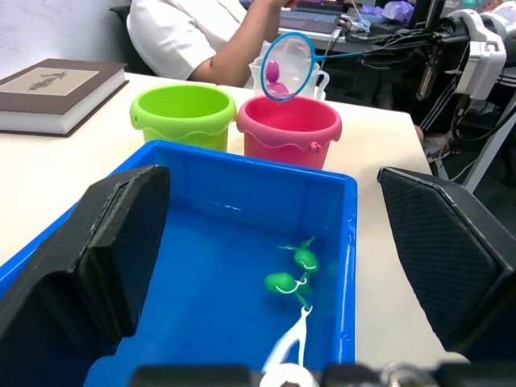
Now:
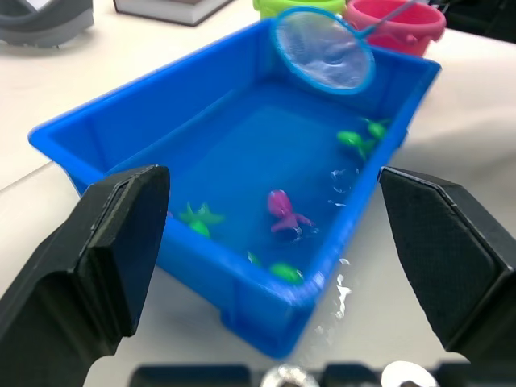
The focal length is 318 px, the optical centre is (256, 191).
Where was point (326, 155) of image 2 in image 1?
[255, 308]
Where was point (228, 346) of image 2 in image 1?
out of view
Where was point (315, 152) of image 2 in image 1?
[241, 308]
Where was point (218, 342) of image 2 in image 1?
out of view
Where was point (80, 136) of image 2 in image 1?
out of view
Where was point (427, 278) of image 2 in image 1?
on the gripper
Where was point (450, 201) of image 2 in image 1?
on the gripper
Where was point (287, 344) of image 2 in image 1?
out of view
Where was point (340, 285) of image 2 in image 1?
out of view
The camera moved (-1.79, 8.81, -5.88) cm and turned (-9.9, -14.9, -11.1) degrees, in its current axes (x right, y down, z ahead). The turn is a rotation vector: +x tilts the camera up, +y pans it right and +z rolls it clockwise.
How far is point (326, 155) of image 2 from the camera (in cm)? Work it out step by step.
Same point in image 1: (255, 308)
Lens distortion: small
Corrected for the turn = (255, 308) rotated by (9.9, 14.9, 11.1) degrees = (320, 257)
Shift in y = 257 - 155 = 102 px
Pixels from centre = 257 - 191 = 66 px
Depth = (focal length * move down - pixels from centre * move ahead) / shift = (318 * 8.81 - 66 * (-5.88)) / 102 = (2801.58 - (-388.08)) / 102 = 3189.66 / 102 = 31.3 cm
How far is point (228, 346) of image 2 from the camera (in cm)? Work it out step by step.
Same point in image 1: out of view, so can't triangulate
Estimated depth ~ 18.6 cm
